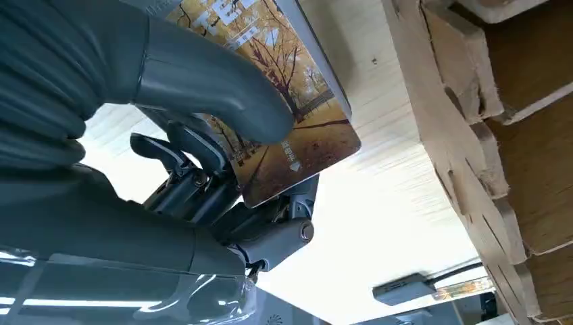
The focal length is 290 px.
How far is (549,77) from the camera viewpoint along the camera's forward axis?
0.079m

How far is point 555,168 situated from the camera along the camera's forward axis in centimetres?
10.6

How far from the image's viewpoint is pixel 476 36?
0.071 m

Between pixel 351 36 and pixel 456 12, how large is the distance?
0.088 m

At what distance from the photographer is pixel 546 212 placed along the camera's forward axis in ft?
0.340

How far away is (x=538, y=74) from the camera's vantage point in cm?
8.0

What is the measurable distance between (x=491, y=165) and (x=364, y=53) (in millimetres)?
104

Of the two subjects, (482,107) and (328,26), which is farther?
(328,26)

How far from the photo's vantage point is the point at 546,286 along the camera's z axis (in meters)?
0.113

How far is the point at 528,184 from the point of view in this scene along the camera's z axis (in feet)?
0.355

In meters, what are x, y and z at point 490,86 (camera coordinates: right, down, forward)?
(0.054, -0.021, 0.077)

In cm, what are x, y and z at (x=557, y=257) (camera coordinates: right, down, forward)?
(10.5, 3.6, 11.3)

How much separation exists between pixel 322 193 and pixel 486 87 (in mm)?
203

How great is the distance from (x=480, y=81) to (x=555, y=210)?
0.211 feet

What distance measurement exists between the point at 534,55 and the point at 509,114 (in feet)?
0.066

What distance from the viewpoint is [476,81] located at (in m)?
0.077

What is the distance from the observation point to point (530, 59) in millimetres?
83

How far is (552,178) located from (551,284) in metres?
0.043

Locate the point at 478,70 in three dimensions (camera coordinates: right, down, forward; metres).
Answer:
(0.049, -0.024, 0.075)
